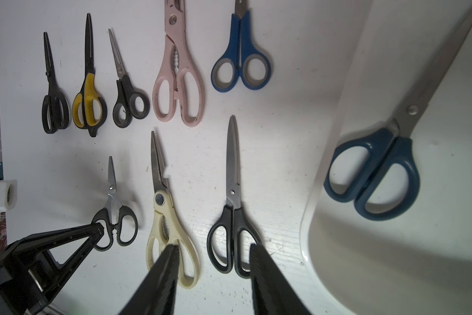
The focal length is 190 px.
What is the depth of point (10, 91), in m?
0.398
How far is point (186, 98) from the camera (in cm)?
23.7
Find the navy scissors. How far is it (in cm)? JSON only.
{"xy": [387, 144], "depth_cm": 15.5}
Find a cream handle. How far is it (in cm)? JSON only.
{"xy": [164, 210], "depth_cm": 24.7}
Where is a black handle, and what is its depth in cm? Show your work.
Position in the image: (125, 211)
Opposite edges: (123, 246), (131, 209)
Size in the image = √((131 - 123)² + (246 - 209)²) = 38 px
Actual size ≈ 5.6 cm
Depth = focal length · actual size / size in the image = 190 · 5.6 / 38 = 28.0 cm
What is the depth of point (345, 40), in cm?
17.1
